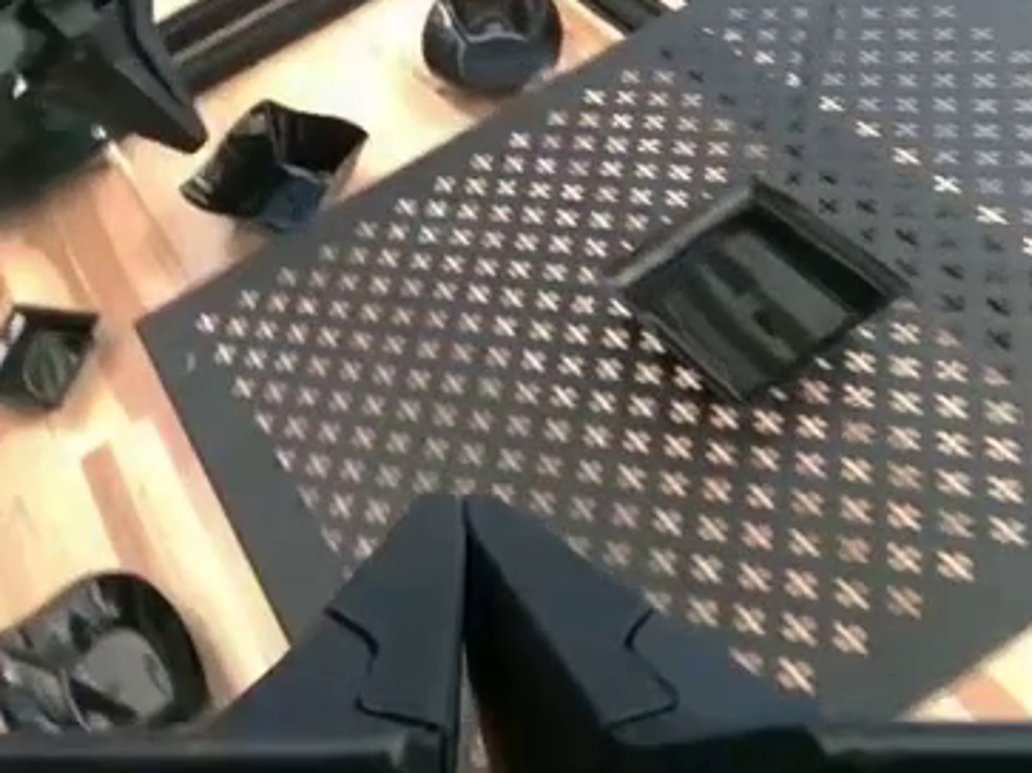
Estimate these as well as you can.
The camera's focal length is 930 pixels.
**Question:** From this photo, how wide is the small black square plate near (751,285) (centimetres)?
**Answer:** 5.9 centimetres

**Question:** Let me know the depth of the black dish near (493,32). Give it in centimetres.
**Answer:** 56.2 centimetres

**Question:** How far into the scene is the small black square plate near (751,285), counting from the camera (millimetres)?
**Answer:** 275 millimetres

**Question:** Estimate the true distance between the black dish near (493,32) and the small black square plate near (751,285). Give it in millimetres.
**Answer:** 341 millimetres

